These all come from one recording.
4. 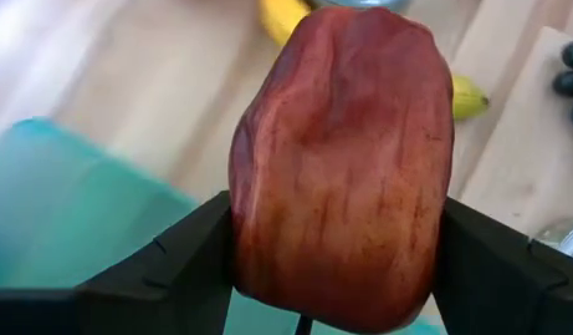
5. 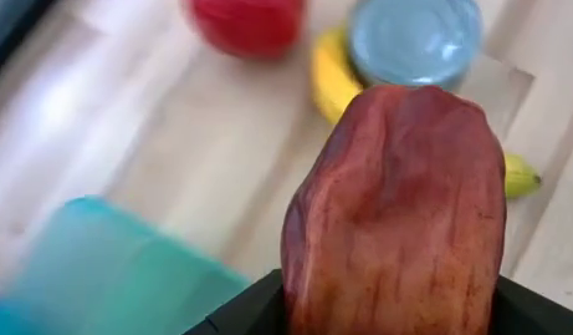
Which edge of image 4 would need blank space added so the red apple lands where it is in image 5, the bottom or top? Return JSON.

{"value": "top"}

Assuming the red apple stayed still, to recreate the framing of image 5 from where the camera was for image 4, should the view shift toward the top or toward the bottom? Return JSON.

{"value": "toward the top"}

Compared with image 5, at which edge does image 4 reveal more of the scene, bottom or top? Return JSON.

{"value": "bottom"}

